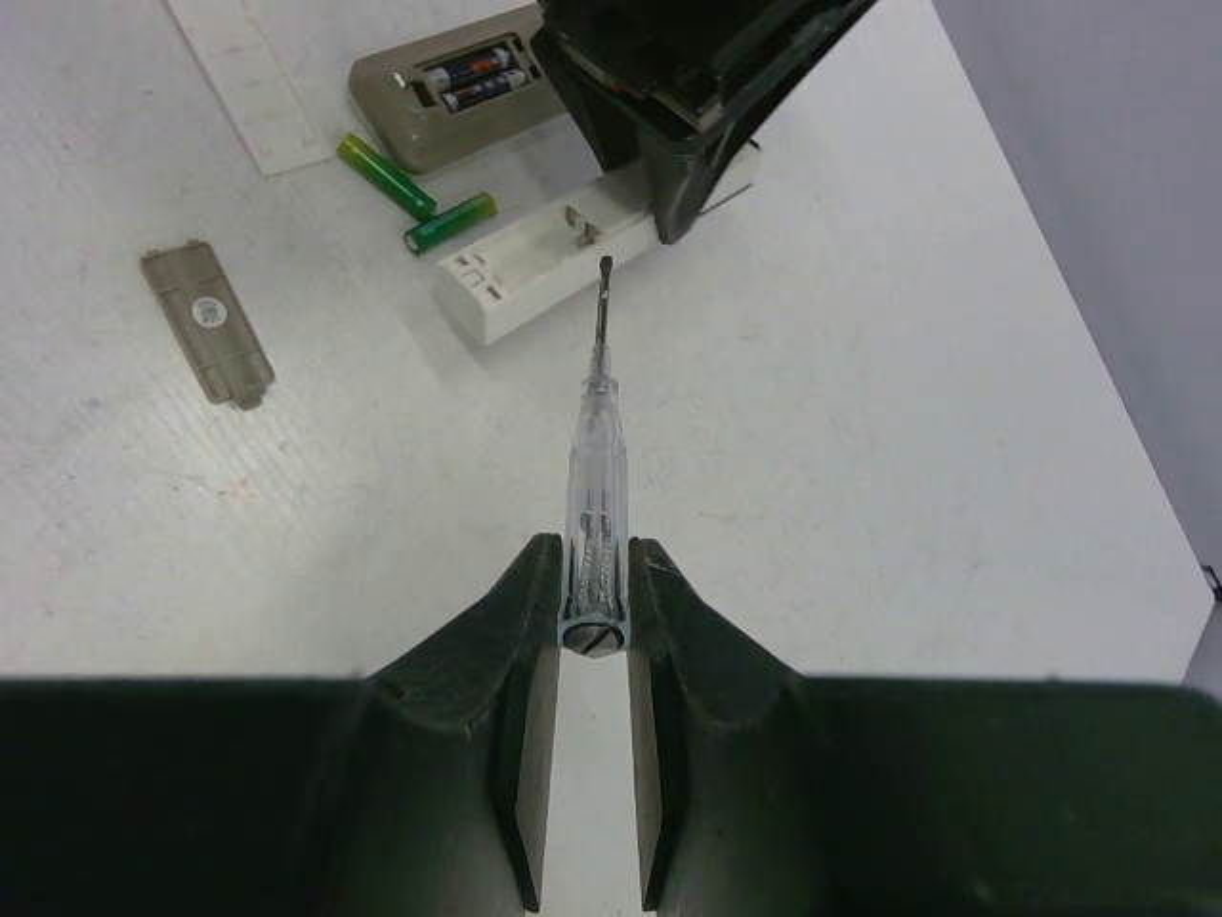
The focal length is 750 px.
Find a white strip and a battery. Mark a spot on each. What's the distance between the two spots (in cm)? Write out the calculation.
White strip: at (222, 29), depth ≈ 28.3 cm
Battery: at (461, 100), depth ≈ 30.8 cm
Gap in the image plane ≈ 8.7 cm
Depth gap = 30.8 - 28.3 = 2.5 cm
Distance = √(gap in the image plane² + depth gap²) = √(8.7² + 2.5²) = 9.1 cm
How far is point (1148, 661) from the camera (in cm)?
56.3
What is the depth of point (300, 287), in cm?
28.5
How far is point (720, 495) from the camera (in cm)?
37.6
